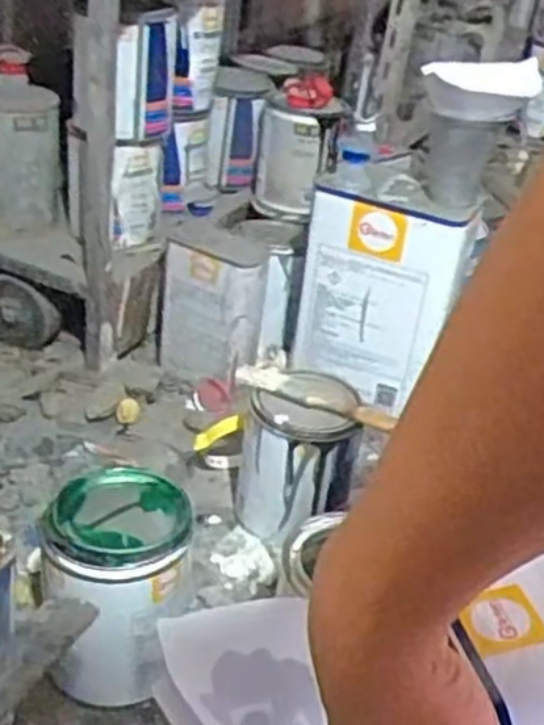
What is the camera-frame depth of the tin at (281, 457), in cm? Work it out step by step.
Edges: (302, 370), (276, 547)
Real size across the line of sight ≈ 16.3 cm
Apparent size = √((302 - 276)² + (547 - 370)²) = 179 px
Focal length ≈ 920 px
Depth = focal length · real size / apparent size = 920 · 16.3 / 179 = 83.8 cm
